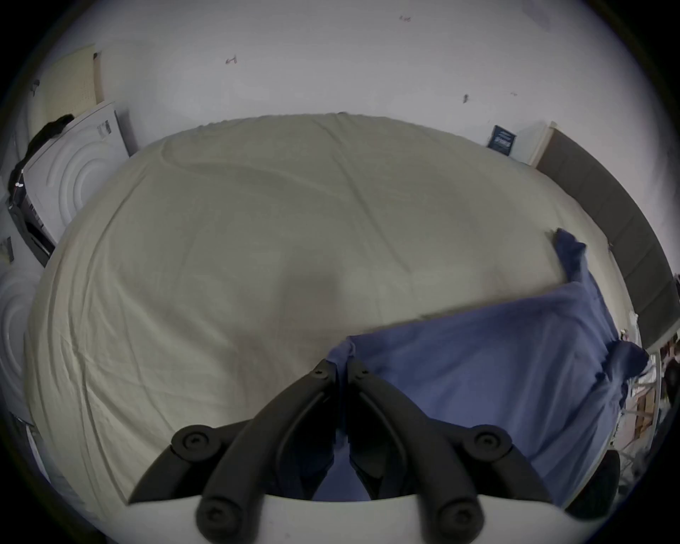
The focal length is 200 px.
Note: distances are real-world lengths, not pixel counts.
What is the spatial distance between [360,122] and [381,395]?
67.2 cm

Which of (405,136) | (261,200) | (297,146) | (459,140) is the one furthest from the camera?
(459,140)

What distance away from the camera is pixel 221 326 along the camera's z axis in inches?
5.57

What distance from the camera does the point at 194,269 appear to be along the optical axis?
0.167 meters

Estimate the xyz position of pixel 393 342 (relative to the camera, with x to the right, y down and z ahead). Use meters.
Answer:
(0.041, 0.054, 0.146)

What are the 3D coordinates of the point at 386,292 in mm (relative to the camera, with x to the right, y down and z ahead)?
(40, 17, 170)

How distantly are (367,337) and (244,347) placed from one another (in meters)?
0.094

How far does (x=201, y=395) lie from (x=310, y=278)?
0.133 m

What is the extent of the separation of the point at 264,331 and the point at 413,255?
0.507 feet

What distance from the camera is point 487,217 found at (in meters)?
0.257

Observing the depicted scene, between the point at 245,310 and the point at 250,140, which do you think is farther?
the point at 250,140

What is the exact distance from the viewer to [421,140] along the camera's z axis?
0.457 meters

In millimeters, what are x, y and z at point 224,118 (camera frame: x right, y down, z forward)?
(-497, -666, 602)

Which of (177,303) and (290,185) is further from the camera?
(290,185)

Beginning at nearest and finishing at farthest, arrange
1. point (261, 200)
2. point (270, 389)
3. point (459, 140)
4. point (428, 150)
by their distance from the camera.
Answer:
point (270, 389) < point (261, 200) < point (428, 150) < point (459, 140)

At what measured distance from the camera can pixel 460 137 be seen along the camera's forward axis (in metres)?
0.644

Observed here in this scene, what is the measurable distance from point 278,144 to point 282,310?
1.177 ft

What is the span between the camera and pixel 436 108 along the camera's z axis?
0.619 metres

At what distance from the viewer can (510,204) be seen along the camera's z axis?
0.305 metres

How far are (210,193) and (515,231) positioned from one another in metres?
0.484

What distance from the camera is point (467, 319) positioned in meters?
0.160

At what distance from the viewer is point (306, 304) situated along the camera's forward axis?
15.9 centimetres

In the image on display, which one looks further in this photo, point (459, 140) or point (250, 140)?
point (459, 140)
